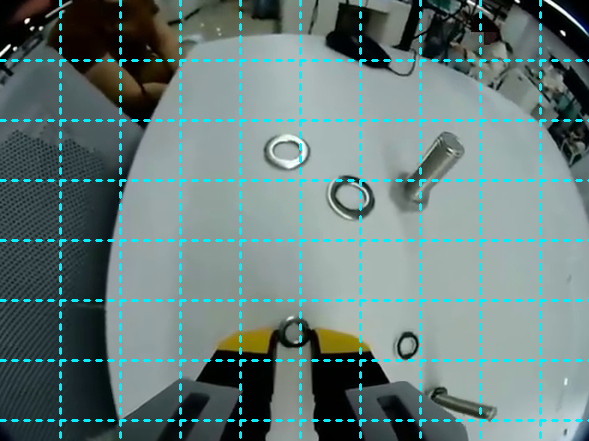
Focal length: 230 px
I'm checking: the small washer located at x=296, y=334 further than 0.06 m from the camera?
yes
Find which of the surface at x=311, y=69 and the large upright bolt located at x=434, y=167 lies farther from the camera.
surface at x=311, y=69
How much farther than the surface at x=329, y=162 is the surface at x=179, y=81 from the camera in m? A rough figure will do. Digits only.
0.05
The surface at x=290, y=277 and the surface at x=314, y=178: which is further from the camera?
surface at x=314, y=178
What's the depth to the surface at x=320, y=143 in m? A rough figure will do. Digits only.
0.18
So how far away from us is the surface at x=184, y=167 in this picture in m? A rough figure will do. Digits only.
0.17
